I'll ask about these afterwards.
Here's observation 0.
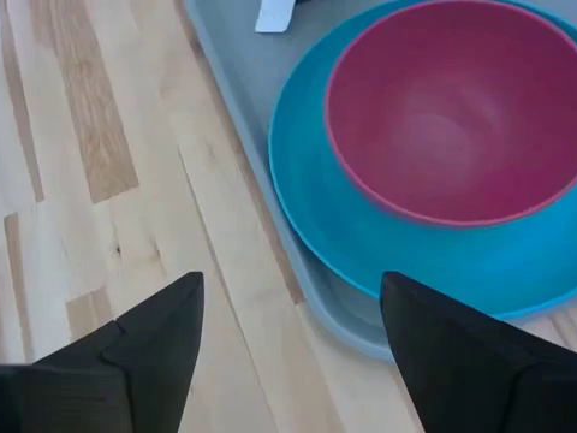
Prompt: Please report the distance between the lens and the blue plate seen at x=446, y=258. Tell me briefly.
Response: Looks like 11.4in.

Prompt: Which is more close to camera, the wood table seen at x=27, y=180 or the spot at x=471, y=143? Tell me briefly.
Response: It's the spot at x=471, y=143.

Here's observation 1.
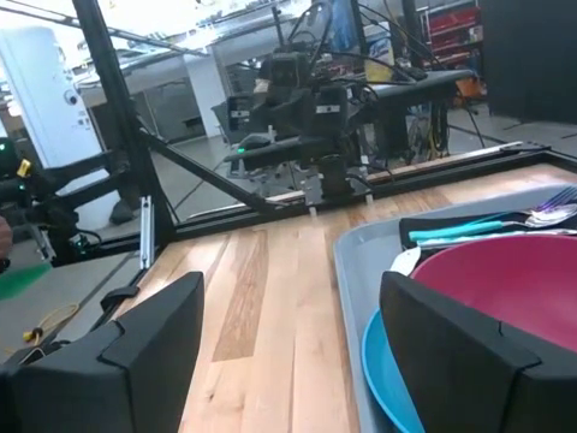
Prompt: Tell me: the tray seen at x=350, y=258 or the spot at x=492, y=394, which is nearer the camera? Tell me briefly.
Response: The spot at x=492, y=394, I think.

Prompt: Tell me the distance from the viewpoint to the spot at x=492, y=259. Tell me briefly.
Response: It's about 12.9in away.

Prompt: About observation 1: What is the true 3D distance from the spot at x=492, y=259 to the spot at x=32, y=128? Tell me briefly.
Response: Estimated: 165.1in.

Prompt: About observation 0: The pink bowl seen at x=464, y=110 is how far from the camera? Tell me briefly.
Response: Estimated at 11.8in.

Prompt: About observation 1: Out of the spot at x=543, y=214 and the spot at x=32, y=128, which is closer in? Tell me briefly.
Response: Looks like the spot at x=543, y=214.

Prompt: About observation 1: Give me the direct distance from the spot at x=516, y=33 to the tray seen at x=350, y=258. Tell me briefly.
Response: That's roughly 170.5in.

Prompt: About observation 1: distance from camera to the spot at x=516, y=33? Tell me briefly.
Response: Maybe 153.2in.

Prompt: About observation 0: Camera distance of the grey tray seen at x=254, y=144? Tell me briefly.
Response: 12.3in or so.

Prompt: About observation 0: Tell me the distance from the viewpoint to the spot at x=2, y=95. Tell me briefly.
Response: About 15.1in.

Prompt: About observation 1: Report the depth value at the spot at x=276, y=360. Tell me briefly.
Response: Around 15.1in.

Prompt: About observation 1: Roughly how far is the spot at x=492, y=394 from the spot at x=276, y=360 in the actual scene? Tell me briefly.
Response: I'd say 13.3in.

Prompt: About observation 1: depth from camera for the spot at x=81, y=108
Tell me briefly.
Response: The depth is 148.6in.

